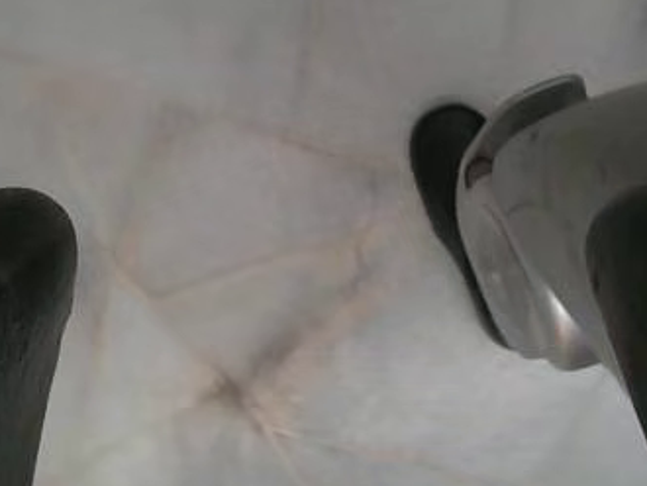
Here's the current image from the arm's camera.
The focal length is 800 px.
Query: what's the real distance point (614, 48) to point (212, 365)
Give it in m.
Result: 0.372
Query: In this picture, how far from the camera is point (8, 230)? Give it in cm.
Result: 8.6
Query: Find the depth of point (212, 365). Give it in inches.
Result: 24.1
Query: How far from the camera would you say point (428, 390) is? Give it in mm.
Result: 611
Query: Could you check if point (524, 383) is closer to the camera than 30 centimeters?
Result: No.
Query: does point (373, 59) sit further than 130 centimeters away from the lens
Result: No.
